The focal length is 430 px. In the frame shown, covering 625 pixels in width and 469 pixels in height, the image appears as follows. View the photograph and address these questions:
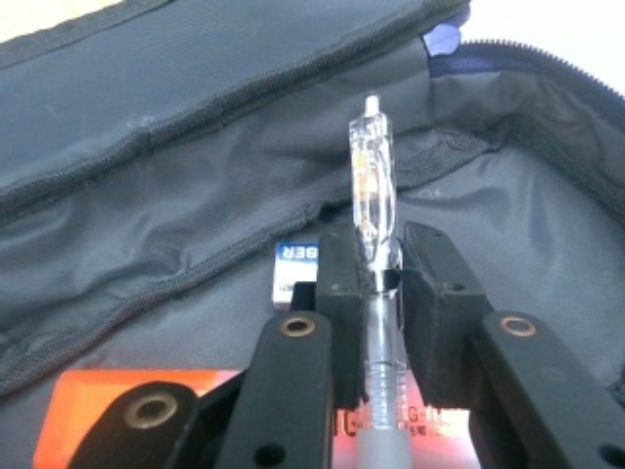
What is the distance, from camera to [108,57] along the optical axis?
15.4 centimetres

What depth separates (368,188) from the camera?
9.9cm

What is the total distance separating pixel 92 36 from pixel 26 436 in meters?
0.139

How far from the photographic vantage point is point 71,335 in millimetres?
125

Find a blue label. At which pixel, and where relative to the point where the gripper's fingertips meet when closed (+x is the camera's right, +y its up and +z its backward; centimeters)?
(295, 268), offset (-2.1, -0.3, -0.9)

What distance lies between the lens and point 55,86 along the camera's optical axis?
0.148 meters

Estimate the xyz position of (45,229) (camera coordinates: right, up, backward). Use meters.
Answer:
(-0.072, 0.001, -0.120)

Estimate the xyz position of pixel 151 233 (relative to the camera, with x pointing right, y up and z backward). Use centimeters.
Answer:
(-4.8, 0.0, -13.1)

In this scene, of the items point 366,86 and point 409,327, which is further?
point 366,86

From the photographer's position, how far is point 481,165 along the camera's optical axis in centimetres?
14.8

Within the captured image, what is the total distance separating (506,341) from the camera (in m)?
0.062

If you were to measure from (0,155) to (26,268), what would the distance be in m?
0.034

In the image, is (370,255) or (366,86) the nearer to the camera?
(370,255)

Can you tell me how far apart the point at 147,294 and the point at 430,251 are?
0.085 m

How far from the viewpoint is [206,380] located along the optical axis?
3.37 inches

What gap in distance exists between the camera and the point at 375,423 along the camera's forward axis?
7.9 centimetres

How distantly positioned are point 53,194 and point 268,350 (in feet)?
0.283

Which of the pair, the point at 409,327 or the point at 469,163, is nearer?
the point at 409,327
